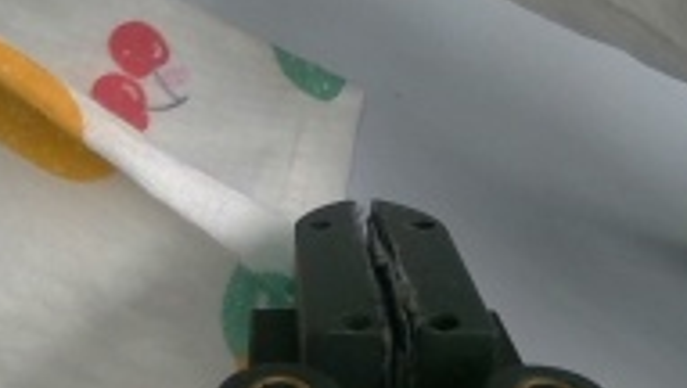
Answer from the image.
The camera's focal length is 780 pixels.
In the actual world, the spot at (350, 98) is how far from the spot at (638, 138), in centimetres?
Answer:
11.1 centimetres.
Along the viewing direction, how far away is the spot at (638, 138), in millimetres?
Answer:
262 millimetres.
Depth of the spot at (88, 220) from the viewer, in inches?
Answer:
5.9 inches.
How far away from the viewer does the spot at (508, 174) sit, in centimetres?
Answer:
22.3 centimetres.
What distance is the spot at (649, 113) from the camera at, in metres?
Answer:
0.272 metres.
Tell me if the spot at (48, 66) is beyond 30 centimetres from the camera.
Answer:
Nope.
